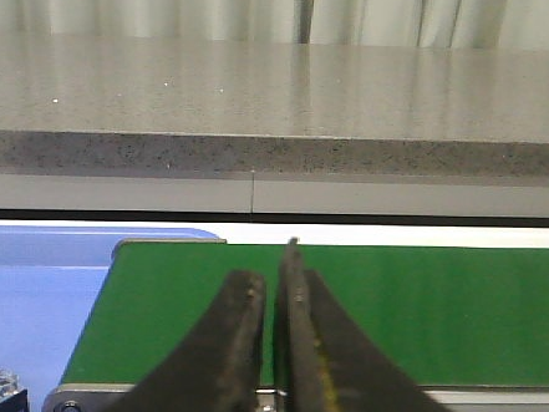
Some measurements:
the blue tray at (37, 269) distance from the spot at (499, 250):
37.6 centimeters.
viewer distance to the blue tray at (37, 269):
53.1 centimeters.
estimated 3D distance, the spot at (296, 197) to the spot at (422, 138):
14.0 centimeters.
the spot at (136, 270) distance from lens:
40.6 centimeters.
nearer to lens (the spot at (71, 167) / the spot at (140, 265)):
The spot at (140, 265).
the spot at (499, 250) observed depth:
44.7 centimeters.
